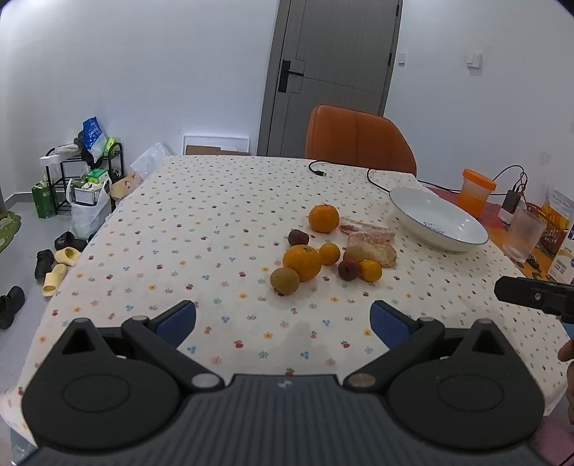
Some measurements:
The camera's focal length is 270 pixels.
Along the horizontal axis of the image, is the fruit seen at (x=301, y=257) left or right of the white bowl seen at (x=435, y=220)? left
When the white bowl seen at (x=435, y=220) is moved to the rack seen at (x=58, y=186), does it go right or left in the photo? left
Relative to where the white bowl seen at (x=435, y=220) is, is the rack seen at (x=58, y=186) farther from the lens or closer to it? farther
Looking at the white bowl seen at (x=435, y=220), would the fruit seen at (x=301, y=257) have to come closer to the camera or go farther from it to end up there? farther
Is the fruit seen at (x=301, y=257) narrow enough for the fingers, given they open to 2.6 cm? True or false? false
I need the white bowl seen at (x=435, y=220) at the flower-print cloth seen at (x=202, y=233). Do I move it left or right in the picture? left
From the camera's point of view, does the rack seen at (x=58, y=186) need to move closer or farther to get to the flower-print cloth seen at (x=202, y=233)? closer
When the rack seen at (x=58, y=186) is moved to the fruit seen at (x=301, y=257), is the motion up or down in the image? down
